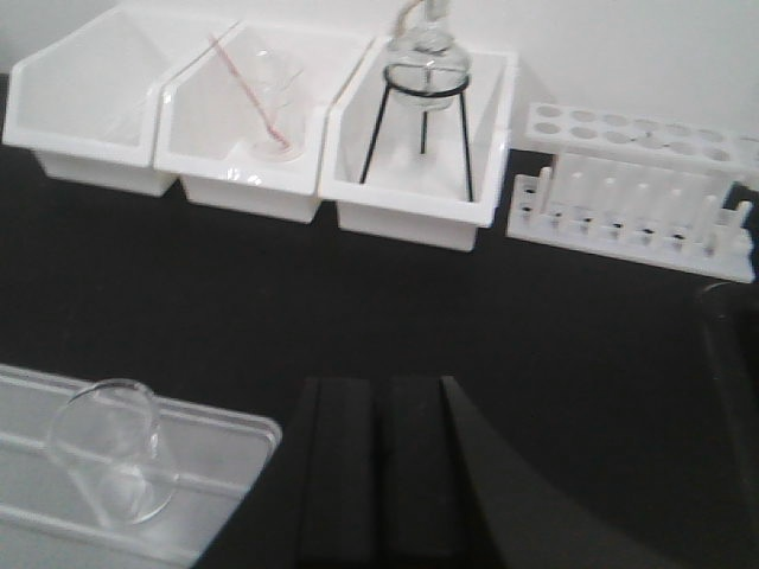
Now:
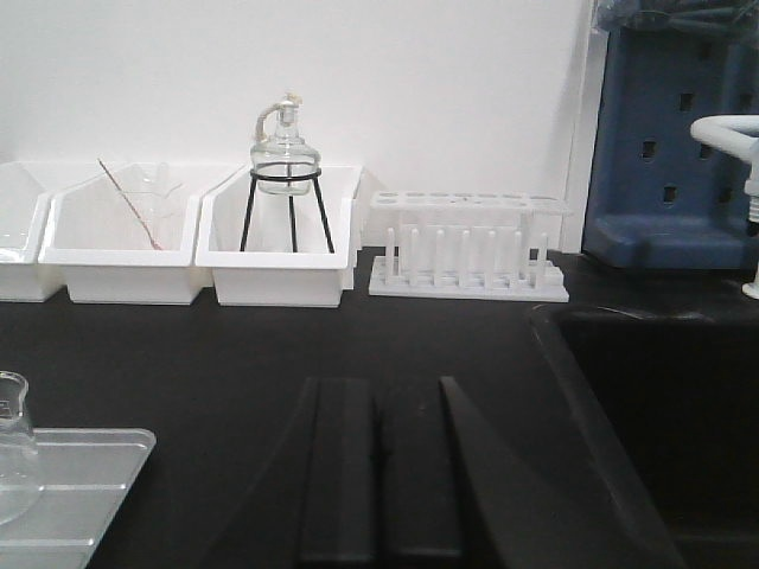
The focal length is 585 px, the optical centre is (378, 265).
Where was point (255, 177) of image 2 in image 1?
[389, 84]
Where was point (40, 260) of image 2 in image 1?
[156, 166]
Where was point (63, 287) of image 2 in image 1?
[178, 180]
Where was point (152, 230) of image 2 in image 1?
[270, 115]
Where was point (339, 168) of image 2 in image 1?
[491, 56]
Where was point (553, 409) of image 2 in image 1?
[715, 460]
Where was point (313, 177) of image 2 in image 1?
[460, 91]
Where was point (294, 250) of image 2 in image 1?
[424, 156]
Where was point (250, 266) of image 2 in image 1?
[379, 205]
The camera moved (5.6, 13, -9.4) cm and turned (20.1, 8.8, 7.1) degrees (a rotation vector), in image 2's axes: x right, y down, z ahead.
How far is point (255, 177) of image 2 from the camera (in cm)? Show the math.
Match in image 1: (389, 84)
Lens distortion: small
Corrected for the turn = (389, 84) rotated by (-20.1, -8.8, -7.1) degrees = (290, 299)
Disparity in y = 299 - 177 = 122 px
Pixels from centre = 299 - 265 = 34 px
Depth = (focal length * move down - pixels from centre * move ahead) / disparity = (585 * 13 - 34 * (-9.4)) / 122 = (7605 - (-319.6)) / 122 = 7924.6 / 122 = 65.0 cm
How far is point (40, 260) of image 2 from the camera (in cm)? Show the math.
Match in image 1: (156, 166)
Lens distortion: small
Corrected for the turn = (156, 166) rotated by (-20.1, -8.8, -7.1) degrees = (44, 411)
Disparity in y = 411 - 260 = 151 px
Pixels from centre = 411 - 265 = 146 px
Depth = (focal length * move down - pixels from centre * move ahead) / disparity = (585 * 13 - 146 * (-9.4)) / 151 = (7605 - (-1372.4)) / 151 = 8977.4 / 151 = 59.5 cm
